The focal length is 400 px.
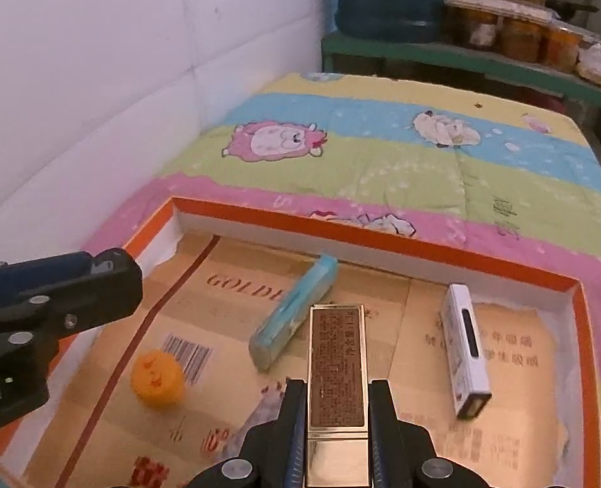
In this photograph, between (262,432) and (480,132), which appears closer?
(262,432)

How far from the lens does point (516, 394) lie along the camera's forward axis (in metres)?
0.185

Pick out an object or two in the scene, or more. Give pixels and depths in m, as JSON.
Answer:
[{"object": "orange cap", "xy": [158, 378], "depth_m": 0.193}, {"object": "gold rectangular box", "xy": [337, 383], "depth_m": 0.110}, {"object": "light blue long box", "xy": [294, 319], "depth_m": 0.213}, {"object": "white rectangular box", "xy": [467, 351], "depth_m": 0.183}]

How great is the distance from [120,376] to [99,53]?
28.0cm

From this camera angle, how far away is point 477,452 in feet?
0.536

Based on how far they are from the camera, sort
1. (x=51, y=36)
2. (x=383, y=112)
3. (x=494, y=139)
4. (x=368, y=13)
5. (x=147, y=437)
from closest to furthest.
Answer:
(x=147, y=437) < (x=51, y=36) < (x=494, y=139) < (x=383, y=112) < (x=368, y=13)

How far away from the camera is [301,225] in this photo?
10.59 inches

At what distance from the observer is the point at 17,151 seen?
247 mm

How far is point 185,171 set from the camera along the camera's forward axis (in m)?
0.391

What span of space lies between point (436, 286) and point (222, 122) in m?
0.357

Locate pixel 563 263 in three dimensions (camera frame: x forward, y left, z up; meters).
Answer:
(0.267, -0.208, -0.011)

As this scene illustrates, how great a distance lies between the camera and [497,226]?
0.303 metres

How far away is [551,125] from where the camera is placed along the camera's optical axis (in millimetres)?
483

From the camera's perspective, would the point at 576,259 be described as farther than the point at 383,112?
No

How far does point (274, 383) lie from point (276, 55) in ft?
1.971

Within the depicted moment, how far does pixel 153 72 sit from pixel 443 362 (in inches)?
15.24

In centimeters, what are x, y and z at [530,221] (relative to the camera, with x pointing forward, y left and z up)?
(30.8, -20.0, 2.4)

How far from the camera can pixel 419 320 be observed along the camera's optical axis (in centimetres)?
23.2
